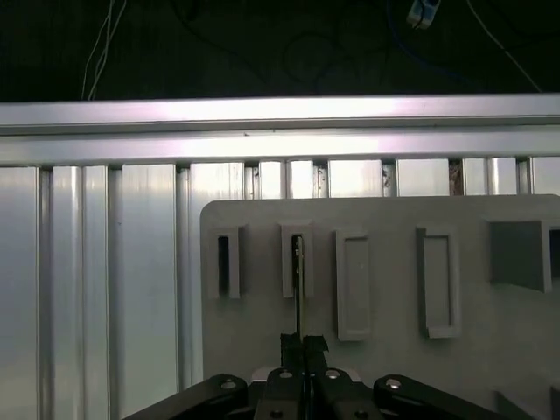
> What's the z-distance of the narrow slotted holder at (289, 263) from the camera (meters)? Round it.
0.18 meters
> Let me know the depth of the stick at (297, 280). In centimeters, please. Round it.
18 centimeters
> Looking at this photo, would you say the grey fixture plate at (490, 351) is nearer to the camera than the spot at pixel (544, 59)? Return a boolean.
True
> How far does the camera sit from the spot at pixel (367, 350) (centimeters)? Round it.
19 centimeters
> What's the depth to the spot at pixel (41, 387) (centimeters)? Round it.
20 centimeters
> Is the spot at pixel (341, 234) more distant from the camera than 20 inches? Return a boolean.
False
